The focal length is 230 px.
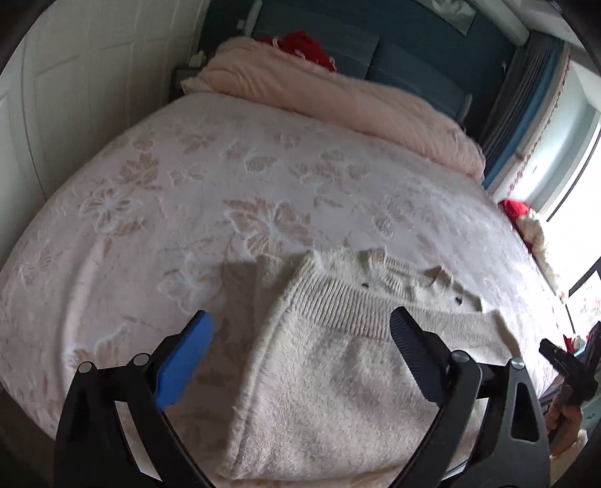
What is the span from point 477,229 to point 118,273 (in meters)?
0.969

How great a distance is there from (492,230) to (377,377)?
95.1cm

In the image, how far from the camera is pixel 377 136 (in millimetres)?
891

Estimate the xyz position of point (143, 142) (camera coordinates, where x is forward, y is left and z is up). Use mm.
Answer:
(382, 334, 222)

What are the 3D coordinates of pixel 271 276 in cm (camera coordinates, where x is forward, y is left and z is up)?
(26.7, 3.1, -3.6)

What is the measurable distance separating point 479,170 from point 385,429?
1719mm

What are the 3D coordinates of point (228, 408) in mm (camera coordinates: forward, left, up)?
(165, 64, -149)

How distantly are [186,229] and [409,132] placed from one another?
1.061 meters

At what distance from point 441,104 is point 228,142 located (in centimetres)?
188.3

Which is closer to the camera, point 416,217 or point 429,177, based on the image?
point 416,217

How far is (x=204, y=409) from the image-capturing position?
0.156 metres

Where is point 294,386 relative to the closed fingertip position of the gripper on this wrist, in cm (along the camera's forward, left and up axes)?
(4.4, 0.3, -8.8)

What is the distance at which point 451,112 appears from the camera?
1421 millimetres

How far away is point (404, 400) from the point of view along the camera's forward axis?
0.181 meters

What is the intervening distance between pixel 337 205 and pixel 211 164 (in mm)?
254

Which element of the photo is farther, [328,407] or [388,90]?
[388,90]

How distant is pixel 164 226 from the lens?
275mm

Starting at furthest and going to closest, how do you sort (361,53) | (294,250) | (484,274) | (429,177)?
1. (361,53)
2. (429,177)
3. (484,274)
4. (294,250)

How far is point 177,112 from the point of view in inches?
20.28

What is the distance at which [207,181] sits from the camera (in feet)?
1.189

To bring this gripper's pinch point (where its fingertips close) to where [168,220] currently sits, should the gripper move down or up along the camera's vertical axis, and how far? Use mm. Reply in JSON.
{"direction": "up", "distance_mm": 69}

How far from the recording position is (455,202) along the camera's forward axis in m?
0.719

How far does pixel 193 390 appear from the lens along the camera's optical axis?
165mm

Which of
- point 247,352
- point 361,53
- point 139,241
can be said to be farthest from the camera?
point 361,53

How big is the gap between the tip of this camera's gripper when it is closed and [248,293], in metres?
0.141

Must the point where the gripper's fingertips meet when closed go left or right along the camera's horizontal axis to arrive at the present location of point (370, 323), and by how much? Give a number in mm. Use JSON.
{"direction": "right", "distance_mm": 78}

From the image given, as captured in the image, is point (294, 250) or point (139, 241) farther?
point (294, 250)
